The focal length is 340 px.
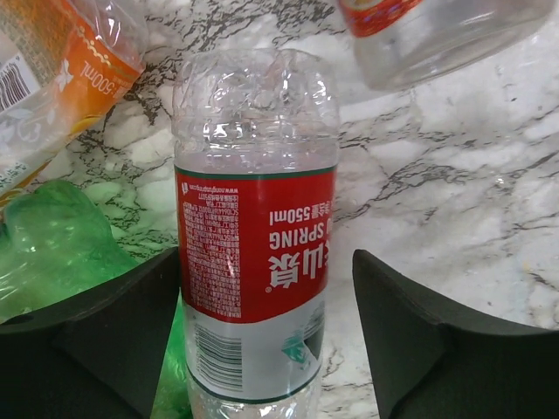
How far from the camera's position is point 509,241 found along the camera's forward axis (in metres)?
0.164

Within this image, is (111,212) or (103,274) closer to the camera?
(103,274)

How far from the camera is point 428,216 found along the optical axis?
166mm

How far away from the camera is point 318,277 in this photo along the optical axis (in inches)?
4.86

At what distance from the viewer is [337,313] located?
18.7 cm

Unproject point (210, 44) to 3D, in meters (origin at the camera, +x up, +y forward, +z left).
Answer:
(0.077, 0.155, 0.033)

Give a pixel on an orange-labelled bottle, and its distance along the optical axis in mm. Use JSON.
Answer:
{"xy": [61, 71], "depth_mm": 124}

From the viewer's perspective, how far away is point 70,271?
0.143m

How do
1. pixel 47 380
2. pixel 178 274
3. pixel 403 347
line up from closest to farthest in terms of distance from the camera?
1. pixel 47 380
2. pixel 403 347
3. pixel 178 274

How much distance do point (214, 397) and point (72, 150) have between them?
0.468ft

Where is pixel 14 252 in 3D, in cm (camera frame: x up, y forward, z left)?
(-1.5, 13.3, 10.5)

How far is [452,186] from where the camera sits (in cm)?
16.0

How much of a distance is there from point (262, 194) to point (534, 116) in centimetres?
12.9

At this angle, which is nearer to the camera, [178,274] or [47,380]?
[47,380]

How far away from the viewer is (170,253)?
0.136 meters

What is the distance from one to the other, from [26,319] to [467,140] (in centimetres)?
17.0

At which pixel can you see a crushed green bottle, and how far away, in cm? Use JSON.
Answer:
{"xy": [61, 236], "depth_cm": 14.1}

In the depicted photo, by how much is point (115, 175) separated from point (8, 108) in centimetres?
5.5

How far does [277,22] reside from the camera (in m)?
0.149
